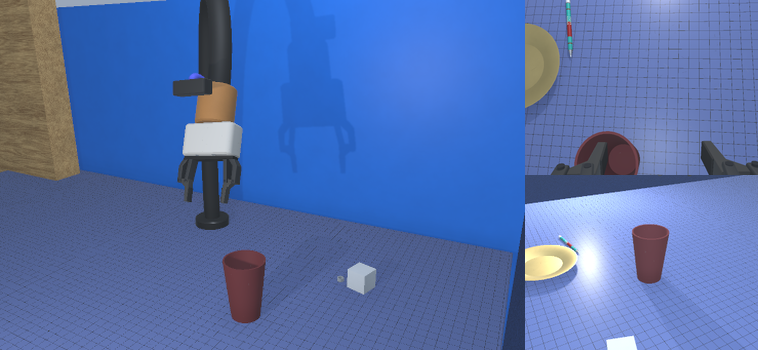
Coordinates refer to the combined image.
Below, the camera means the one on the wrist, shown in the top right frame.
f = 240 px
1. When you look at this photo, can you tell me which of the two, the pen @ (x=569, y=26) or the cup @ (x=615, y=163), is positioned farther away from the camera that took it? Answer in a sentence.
Between the pen @ (x=569, y=26) and the cup @ (x=615, y=163), the more distant from the lens is the pen.
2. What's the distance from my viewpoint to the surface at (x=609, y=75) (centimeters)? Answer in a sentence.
Relative to the camera, the surface at (x=609, y=75) sits at a depth of 41.3 cm.
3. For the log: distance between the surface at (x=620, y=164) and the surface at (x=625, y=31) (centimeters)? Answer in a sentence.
From the surface at (x=620, y=164) to the surface at (x=625, y=31) it is 22.8 cm.
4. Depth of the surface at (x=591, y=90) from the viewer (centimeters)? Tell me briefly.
The depth of the surface at (x=591, y=90) is 41.0 cm.
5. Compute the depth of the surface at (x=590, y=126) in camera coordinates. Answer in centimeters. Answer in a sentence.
In this image, the depth of the surface at (x=590, y=126) is roughly 39.5 cm.
